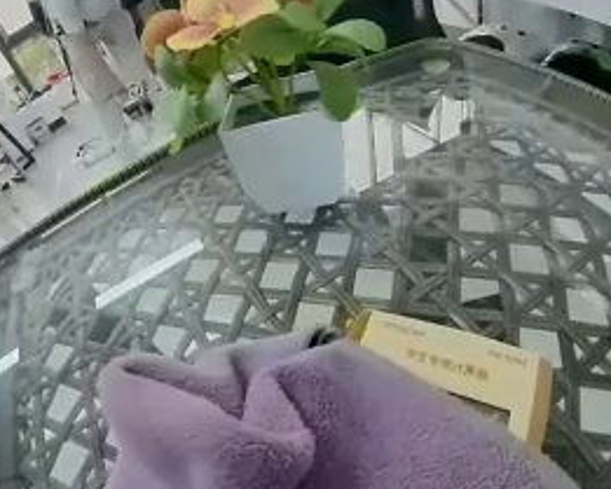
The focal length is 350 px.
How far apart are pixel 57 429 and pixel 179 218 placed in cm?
18.7

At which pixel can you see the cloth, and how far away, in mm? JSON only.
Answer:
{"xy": [359, 438], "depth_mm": 104}

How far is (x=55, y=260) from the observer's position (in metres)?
0.280

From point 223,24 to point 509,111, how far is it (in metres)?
0.275

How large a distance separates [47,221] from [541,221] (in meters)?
0.434

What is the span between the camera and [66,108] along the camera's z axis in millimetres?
3507

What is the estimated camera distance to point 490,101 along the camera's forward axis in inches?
13.38

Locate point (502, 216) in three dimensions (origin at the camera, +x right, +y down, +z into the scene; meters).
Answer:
(0.128, -0.022, 0.226)

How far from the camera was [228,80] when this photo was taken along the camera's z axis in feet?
0.569

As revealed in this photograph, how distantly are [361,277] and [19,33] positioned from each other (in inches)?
195.01

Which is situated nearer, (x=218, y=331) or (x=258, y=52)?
(x=258, y=52)

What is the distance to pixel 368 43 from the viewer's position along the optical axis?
0.172 m

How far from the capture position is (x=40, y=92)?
3.535 meters

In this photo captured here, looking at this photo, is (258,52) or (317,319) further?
(317,319)

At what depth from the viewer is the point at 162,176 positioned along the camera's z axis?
341 millimetres

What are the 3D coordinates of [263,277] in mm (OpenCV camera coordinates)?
(-26, 20, 221)

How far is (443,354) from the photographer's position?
0.139 m

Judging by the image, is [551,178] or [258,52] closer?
[258,52]
